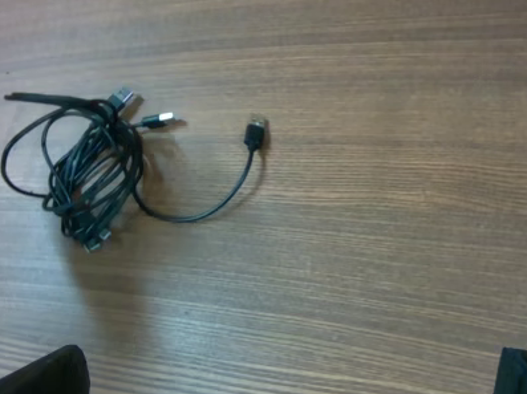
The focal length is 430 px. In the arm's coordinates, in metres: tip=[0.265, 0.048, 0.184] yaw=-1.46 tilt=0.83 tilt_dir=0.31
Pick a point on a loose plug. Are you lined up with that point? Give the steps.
Loose plug: pixel (256, 133)
Where the gripper would land if lowered vertically: (362, 378)
Offset right in the image ≈ -0.076 m
Offset up in the image ≈ 0.185 m
Image right, in the arm's axes = (cos(yaw), sin(yaw)) = (cos(-1.46), sin(-1.46)) = (0.111, -0.994)
Image up, in the arm's axes = (-sin(yaw), cos(yaw)) = (0.994, 0.111)
Move = offset right × image right + offset up × image up = -0.076 × (0.111, -0.994) + 0.185 × (0.994, 0.111) = (0.175, 0.096) m
Goal = tip + move = (0.265, 0.048) + (0.175, 0.096) = (0.440, 0.144) m
Distance to move = √(0.175² + 0.096²) = 0.200 m
Lined up (within 0.02 m)? 0.200 ≥ 0.02, so no
